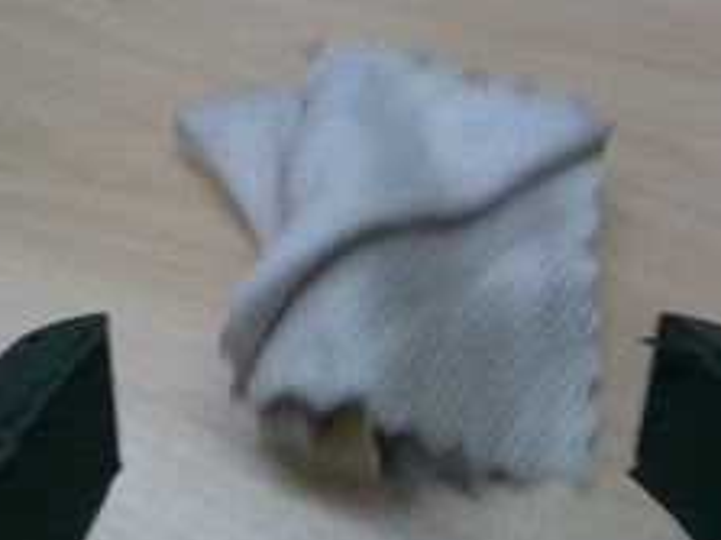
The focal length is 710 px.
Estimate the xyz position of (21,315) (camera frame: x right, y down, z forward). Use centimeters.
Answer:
(-8.9, 1.2, 17.8)

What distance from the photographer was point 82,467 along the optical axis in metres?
0.079

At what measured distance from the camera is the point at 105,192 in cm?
20.9

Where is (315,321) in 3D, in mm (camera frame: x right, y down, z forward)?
(-9, 10, 135)

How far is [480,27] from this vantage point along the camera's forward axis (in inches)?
10.51

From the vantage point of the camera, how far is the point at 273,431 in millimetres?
149

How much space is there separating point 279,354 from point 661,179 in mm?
137

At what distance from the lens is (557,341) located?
0.165m

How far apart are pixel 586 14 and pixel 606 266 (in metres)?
0.127

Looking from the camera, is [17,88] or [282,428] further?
[17,88]

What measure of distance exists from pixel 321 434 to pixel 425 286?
41 millimetres

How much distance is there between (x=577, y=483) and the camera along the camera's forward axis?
0.149 m

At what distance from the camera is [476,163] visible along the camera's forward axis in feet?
0.576

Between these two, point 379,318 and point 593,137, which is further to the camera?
point 593,137

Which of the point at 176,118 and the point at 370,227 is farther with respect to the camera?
the point at 176,118

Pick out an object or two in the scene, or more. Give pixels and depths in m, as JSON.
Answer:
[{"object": "crumpled grey cloth", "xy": [434, 292], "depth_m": 0.151}]

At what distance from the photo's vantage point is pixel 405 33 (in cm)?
26.4

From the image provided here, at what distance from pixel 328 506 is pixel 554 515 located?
47mm
